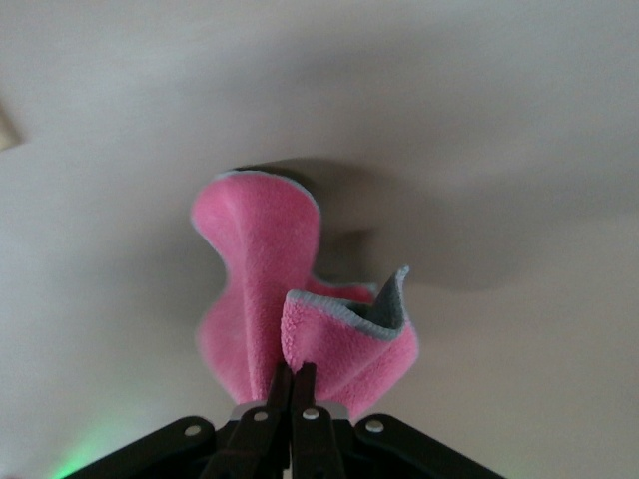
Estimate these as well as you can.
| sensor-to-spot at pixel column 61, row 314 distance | 427 mm |
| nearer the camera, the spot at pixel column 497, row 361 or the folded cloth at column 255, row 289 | the folded cloth at column 255, row 289 |
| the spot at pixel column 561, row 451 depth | 341 mm |
